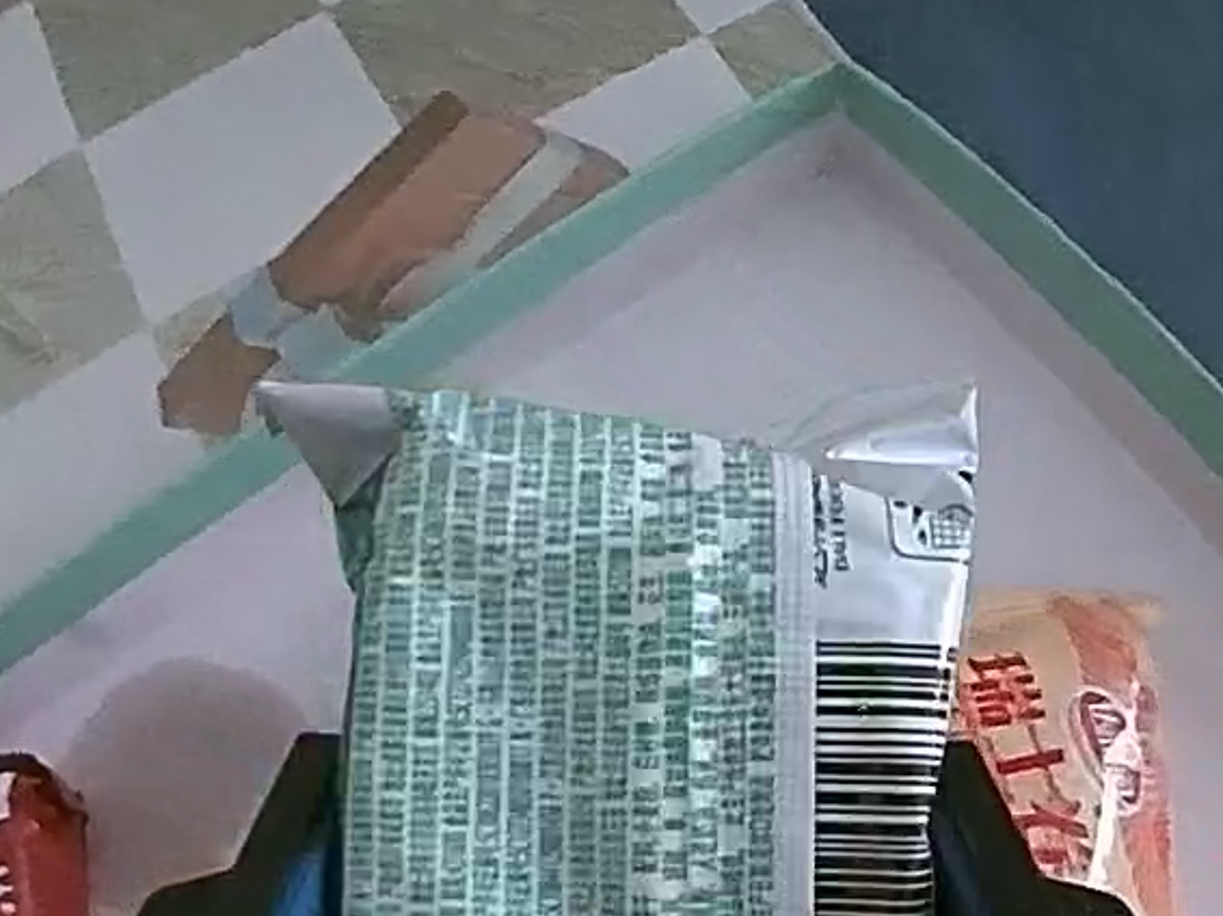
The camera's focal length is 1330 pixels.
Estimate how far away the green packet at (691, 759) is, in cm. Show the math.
Actual size ~ 4.8 cm
Opposite edges: (344, 759), (938, 759)
Apparent size = 938 - 344 = 594 px
Distance = focal length * actual size / apparent size = 1330 * 4.8 / 594 = 10.7 cm
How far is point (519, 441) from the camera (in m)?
0.11
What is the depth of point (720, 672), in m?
0.11
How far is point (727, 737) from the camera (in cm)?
10.4
